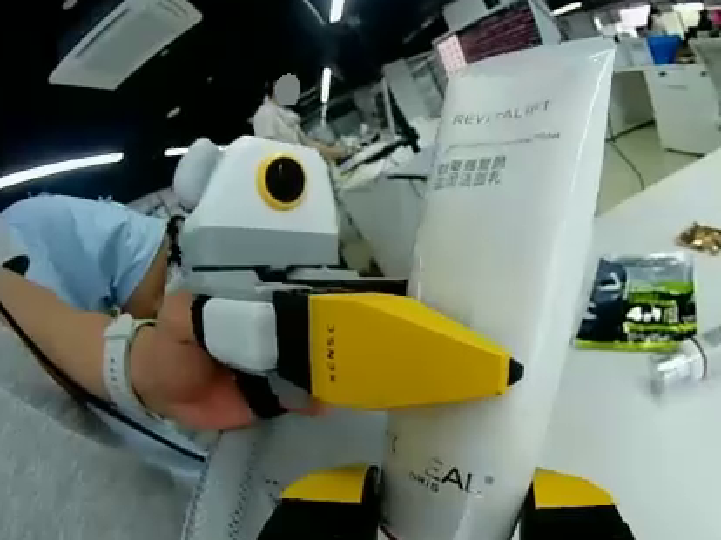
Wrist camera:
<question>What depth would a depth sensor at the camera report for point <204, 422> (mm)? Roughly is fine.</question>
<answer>About 185 millimeters</answer>
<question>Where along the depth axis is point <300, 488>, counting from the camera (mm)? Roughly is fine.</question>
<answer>About 85 millimeters</answer>
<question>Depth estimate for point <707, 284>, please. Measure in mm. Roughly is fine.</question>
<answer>About 241 millimeters</answer>
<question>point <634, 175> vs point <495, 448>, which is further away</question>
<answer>Point <634, 175></answer>
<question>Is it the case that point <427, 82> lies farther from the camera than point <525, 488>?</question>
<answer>Yes</answer>
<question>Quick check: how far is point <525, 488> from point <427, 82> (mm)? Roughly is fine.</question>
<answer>About 5035 millimeters</answer>
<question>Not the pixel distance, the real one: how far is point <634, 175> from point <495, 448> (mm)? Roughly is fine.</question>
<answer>About 2743 millimeters</answer>
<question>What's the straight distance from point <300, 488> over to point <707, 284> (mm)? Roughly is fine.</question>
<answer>About 389 millimeters</answer>
